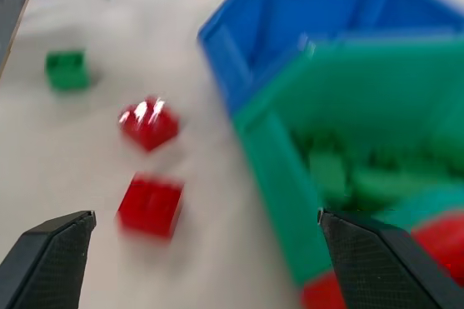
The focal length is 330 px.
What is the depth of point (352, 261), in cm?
8.3
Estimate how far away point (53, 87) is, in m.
0.28
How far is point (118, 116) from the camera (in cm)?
27.1
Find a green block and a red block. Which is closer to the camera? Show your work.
Green block: at (67, 72), depth: about 26.9 cm
Red block: at (148, 122), depth: about 23.7 cm
Compare the depths: 23.7 < 26.9
Answer: red block
